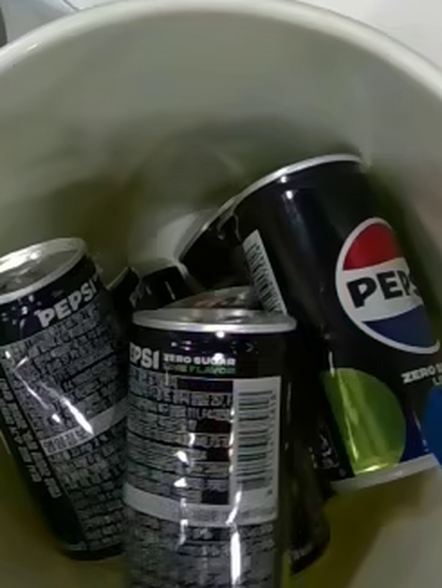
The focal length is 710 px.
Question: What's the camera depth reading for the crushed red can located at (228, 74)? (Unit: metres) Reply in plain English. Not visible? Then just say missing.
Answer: missing

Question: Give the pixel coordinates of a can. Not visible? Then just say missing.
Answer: (206, 491)

